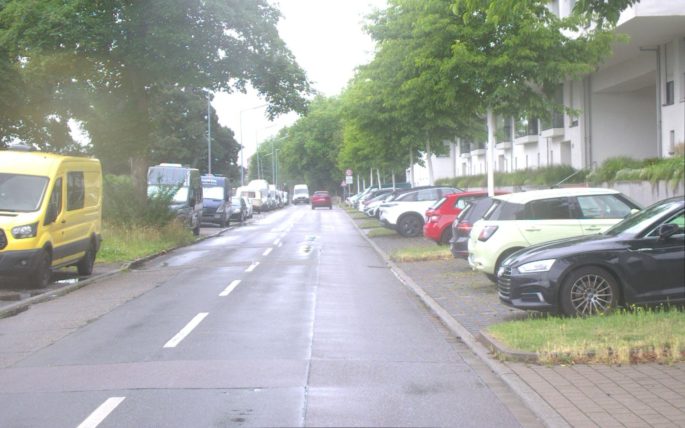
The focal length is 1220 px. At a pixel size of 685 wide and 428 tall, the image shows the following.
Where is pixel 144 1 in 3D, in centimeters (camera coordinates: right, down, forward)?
(-571, -603, 3562)

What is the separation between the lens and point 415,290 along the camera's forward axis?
20.7m

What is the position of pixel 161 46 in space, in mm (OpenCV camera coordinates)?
(-5219, -4755, 35749)

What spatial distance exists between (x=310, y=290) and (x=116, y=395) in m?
10.5

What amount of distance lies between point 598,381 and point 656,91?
49.6m

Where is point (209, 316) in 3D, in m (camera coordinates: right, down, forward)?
(-1.66, 1.36, 15.56)

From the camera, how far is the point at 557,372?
1045cm

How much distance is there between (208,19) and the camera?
126 ft

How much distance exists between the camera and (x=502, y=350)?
1160 centimetres

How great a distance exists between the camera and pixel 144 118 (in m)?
37.6

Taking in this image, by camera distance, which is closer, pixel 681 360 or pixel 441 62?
pixel 681 360

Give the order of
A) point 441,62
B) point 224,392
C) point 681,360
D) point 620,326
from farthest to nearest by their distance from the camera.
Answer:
1. point 441,62
2. point 620,326
3. point 681,360
4. point 224,392

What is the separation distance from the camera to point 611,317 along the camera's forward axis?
13253mm

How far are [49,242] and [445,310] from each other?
7999mm

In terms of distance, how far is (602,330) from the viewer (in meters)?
12.0

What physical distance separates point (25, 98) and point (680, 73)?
27.2 meters

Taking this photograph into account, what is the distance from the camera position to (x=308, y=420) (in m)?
8.48

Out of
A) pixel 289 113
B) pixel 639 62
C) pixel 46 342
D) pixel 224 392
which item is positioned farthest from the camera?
pixel 639 62

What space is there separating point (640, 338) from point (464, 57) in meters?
16.2

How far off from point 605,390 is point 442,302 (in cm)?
850

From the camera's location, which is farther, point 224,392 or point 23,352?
point 23,352

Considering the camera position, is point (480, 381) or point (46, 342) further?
point (46, 342)

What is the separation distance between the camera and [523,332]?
12.5 metres
